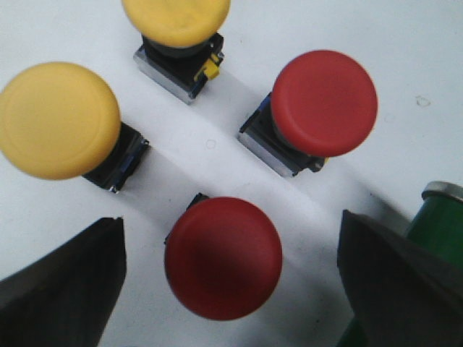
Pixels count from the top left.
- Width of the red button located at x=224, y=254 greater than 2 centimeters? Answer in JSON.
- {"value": true}
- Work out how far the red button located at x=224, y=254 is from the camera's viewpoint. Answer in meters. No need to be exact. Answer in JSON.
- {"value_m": 0.12}
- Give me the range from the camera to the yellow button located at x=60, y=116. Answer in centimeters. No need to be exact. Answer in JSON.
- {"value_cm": 11}
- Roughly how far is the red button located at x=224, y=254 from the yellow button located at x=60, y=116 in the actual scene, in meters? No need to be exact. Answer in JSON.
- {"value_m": 0.07}
